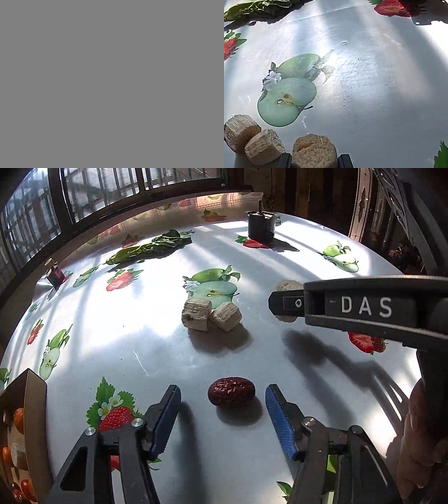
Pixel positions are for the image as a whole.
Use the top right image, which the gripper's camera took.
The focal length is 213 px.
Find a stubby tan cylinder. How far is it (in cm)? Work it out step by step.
Pixel: (314, 165)
Edge pixels: (291, 162), (337, 162)
Size in the image = 337 − 291 = 46 px
True size ≈ 2.4 cm
Depth = focal length × true size ÷ size in the image = 213 × 2.4 ÷ 46 = 11.1 cm
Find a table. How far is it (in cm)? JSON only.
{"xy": [385, 90], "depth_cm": 16.9}
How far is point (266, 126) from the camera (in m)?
0.189
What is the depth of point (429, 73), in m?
0.164
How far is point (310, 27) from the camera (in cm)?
26.4
